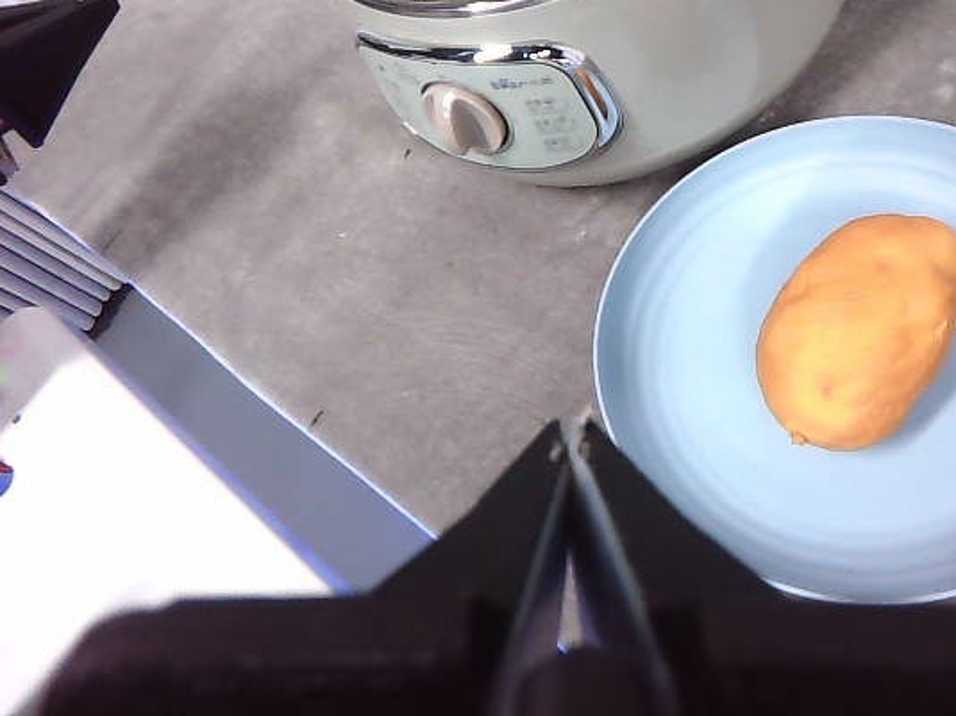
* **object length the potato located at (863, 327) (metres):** 0.094
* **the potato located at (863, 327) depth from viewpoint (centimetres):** 27.2
